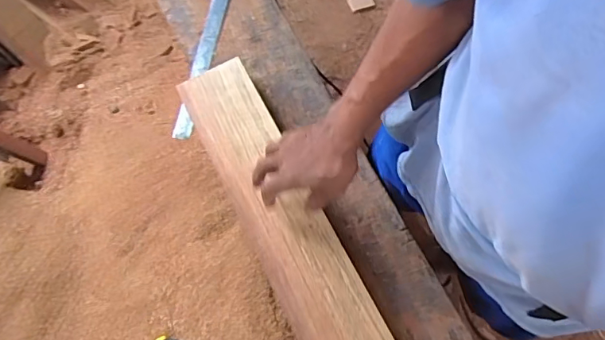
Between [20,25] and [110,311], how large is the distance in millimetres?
788

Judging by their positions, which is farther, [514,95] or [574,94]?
[514,95]

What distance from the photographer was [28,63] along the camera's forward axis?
1229 mm

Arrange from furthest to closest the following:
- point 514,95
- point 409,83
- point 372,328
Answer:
point 372,328
point 409,83
point 514,95

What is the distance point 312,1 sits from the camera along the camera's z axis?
1.500m

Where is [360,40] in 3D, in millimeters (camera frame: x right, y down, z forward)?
(178, -398, 1484)

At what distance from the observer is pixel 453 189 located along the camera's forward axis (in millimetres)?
442

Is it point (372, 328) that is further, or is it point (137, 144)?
point (137, 144)

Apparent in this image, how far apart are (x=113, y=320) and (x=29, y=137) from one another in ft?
1.669

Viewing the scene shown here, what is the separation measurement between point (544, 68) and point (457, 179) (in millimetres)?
188

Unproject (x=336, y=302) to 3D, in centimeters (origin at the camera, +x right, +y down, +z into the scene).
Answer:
(4.5, 17.3, 65.2)

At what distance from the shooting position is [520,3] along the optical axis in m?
0.239

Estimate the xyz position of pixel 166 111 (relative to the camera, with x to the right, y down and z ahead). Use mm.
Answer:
(-296, -128, 1096)

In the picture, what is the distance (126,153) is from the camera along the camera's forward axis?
1.045m

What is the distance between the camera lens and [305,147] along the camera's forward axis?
1.891ft

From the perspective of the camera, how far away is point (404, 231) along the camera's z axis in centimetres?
73.2

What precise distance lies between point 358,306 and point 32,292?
563 mm

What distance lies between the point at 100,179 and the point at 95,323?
29.7 centimetres

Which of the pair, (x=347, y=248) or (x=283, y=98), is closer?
(x=347, y=248)

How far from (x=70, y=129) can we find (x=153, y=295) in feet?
1.643

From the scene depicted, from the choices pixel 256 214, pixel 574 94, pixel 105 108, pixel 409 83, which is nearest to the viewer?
pixel 574 94

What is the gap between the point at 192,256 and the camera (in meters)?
0.820

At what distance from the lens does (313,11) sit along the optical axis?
149.3 centimetres
